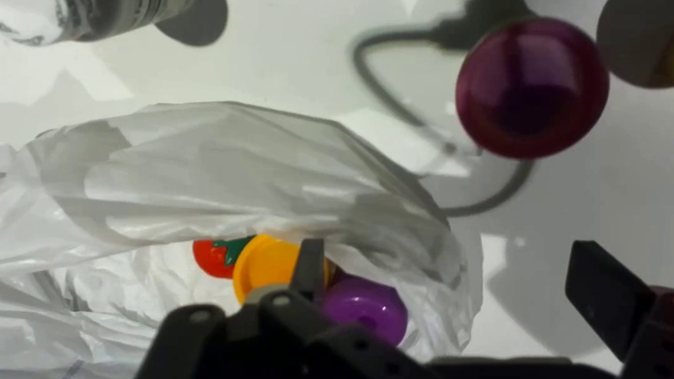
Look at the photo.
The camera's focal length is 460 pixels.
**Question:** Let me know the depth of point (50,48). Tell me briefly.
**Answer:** About 26.6 centimetres from the camera.

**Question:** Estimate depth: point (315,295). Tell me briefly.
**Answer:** It's roughly 12.6 centimetres from the lens.

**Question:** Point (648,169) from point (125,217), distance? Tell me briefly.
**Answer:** Straight line: 24.2 centimetres.

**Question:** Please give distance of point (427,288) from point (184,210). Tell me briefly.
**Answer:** It comes to 11.5 centimetres.

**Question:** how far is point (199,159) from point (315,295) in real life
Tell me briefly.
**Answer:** Roughly 11.1 centimetres.

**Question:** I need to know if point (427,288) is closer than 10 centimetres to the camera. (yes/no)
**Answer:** no

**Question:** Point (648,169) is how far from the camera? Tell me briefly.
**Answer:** The depth is 21.2 centimetres.

